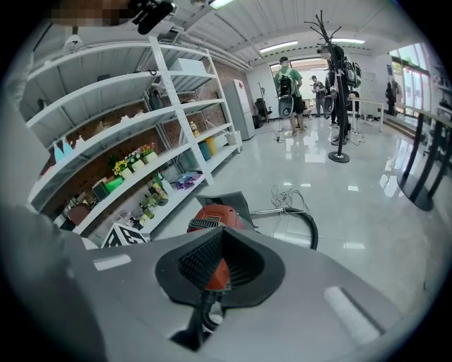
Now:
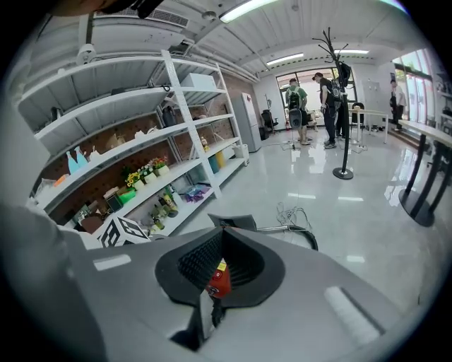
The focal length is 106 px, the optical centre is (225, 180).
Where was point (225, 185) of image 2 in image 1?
[217, 172]
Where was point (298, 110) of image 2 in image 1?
[290, 97]
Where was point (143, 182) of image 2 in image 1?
[131, 170]
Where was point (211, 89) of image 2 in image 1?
[201, 74]
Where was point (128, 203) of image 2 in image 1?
[114, 191]
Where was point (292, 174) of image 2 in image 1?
[286, 158]
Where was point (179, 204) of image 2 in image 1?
[168, 192]
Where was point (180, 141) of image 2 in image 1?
[170, 129]
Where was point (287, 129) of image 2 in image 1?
[281, 118]
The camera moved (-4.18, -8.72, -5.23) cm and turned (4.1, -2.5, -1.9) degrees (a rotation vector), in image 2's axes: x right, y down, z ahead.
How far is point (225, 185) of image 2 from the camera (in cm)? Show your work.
Match in image 1: (217, 172)
Lens distortion: small
With the camera's turn undone = (217, 172) rotated by (-4.1, 2.5, 1.9) degrees = (222, 179)
Parallax in y = 179 - 185 = -6 px, too small to triangulate
Depth by eye: about 166.6 cm
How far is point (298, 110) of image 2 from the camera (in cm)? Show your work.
Match in image 1: (290, 97)
Lens distortion: too large to triangulate
Depth by eye: about 185.3 cm
